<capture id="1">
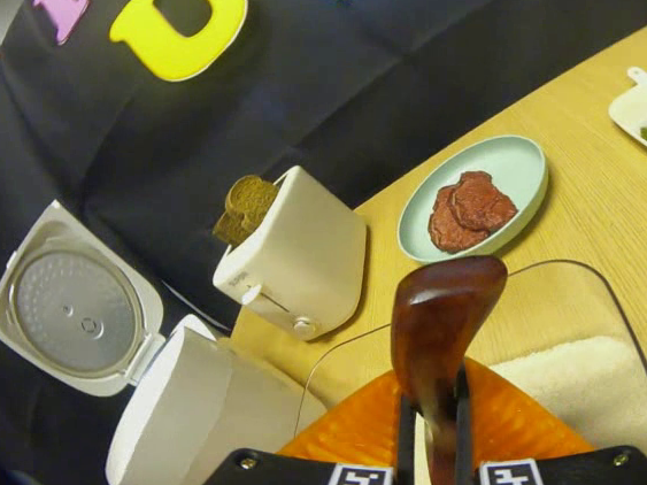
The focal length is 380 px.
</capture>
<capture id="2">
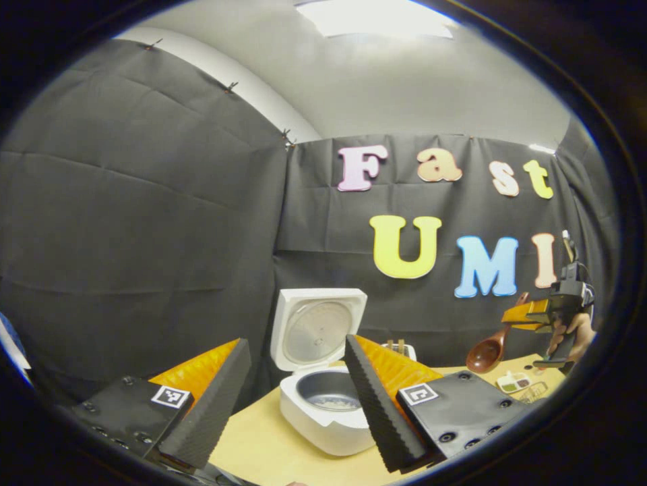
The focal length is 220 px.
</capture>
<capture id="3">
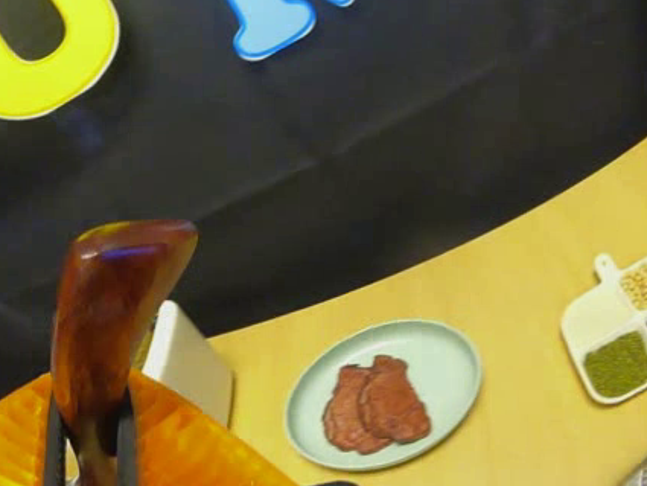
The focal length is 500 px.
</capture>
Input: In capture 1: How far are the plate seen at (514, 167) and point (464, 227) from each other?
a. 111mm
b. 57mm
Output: a.
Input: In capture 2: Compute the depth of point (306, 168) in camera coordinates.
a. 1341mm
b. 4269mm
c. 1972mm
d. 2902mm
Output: a.
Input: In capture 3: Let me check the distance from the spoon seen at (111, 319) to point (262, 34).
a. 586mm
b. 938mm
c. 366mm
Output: a.
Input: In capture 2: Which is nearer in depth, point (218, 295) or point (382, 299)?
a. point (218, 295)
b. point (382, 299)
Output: a.
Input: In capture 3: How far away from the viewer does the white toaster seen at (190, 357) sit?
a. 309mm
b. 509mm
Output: b.
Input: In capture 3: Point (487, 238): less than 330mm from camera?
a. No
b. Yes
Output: a.
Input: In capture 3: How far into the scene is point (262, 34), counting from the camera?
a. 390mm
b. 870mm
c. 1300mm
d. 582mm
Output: d.
